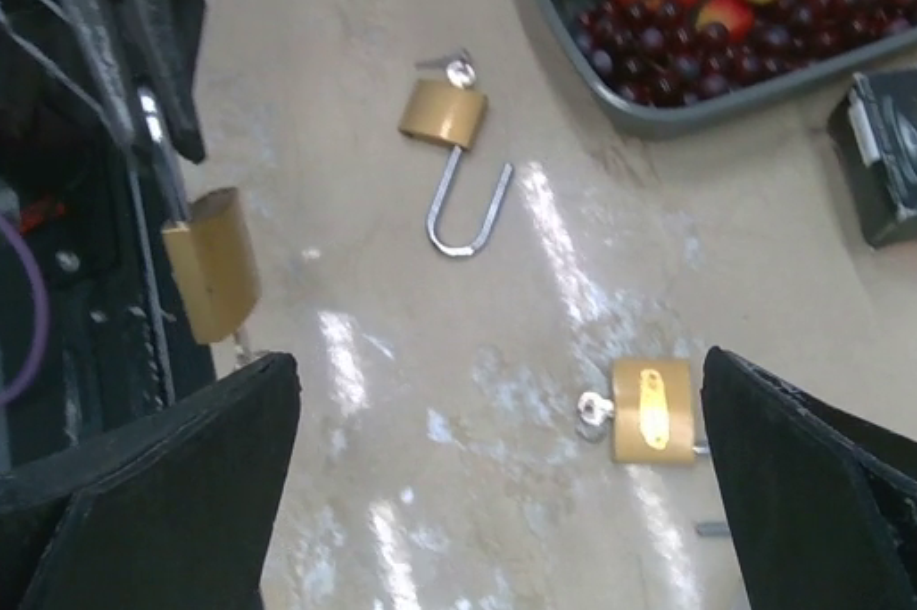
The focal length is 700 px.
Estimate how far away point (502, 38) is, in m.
0.554
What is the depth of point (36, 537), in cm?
6.6
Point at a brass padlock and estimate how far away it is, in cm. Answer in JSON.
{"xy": [652, 418], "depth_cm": 44.2}
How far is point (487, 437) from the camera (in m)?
0.463
